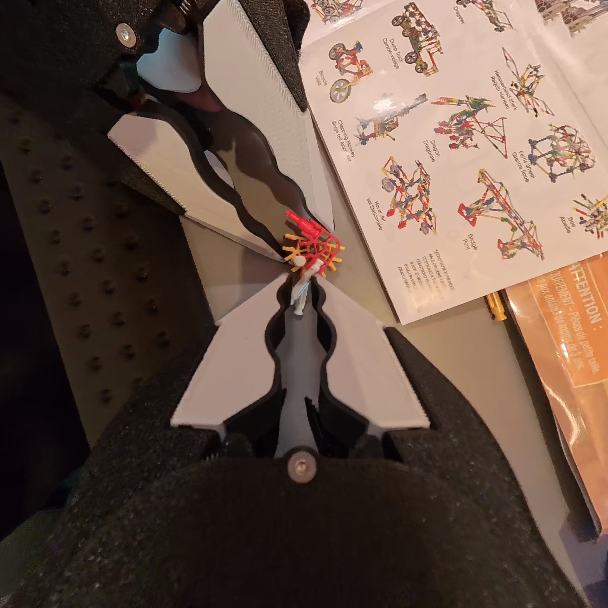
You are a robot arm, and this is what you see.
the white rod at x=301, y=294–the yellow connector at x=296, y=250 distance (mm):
28
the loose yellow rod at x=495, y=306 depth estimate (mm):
157
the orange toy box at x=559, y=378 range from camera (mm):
144
